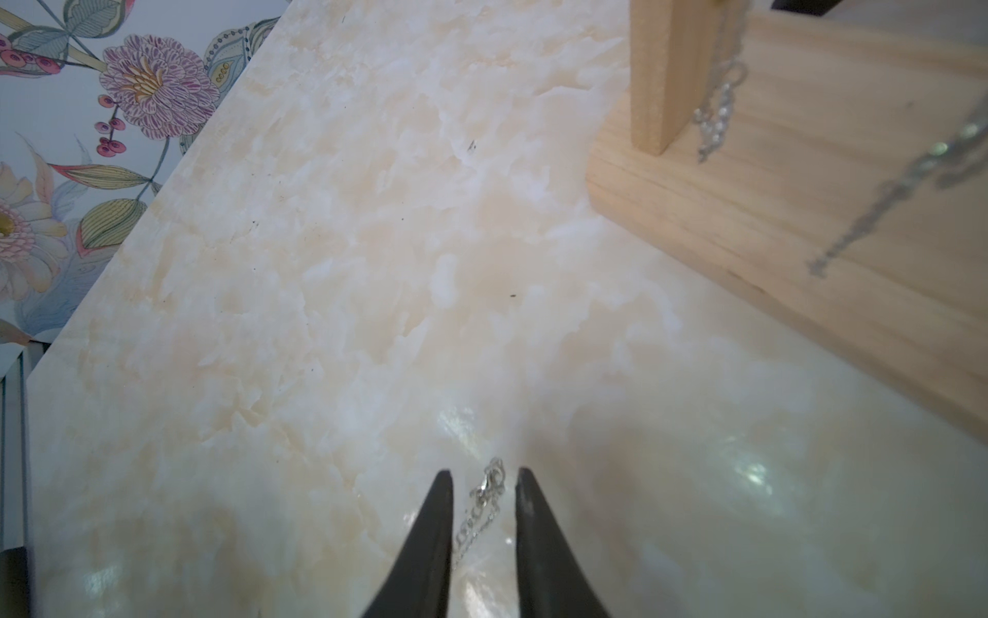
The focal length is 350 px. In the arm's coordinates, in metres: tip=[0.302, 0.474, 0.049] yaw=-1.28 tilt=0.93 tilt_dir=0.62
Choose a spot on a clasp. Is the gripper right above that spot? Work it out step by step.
Clasp: pixel (493, 479)
Where the gripper would land: (521, 484)
Error right in the image ≈ -0.011 m
Error up in the image ≈ 0.001 m
Image right, in the arm's axes = (cos(yaw), sin(yaw)) = (cos(-1.28), sin(-1.28)) = (0.287, -0.958)
Image up, in the arm's axes = (-sin(yaw), cos(yaw)) = (0.958, 0.287)
Move = error right · image right + error up · image up = -0.011 · (0.287, -0.958) + 0.001 · (0.958, 0.287) = (-0.002, 0.011) m
Goal = tip + move = (0.302, 0.474) + (-0.002, 0.011) = (0.300, 0.485) m
Distance to move = √((-0.002)² + 0.011²) = 0.011 m
Lined up (within 0.02 m)? 0.011 < 0.02, so yes
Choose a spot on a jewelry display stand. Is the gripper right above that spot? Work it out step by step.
Jewelry display stand: pixel (747, 203)
Where the gripper would land: (521, 484)
Error right in the image ≈ 0.083 m
Error up in the image ≈ 0.078 m
Image right, in the arm's axes = (cos(yaw), sin(yaw)) = (cos(-1.28), sin(-1.28)) = (0.287, -0.958)
Image up, in the arm's axes = (-sin(yaw), cos(yaw)) = (0.958, 0.287)
Move = error right · image right + error up · image up = 0.083 · (0.287, -0.958) + 0.078 · (0.958, 0.287) = (0.099, -0.057) m
Goal = tip + move = (0.302, 0.474) + (0.099, -0.057) = (0.401, 0.417) m
Distance to move = √(0.099² + (-0.057)²) = 0.114 m
Lined up (within 0.02 m)? 0.114 ≥ 0.02, so no
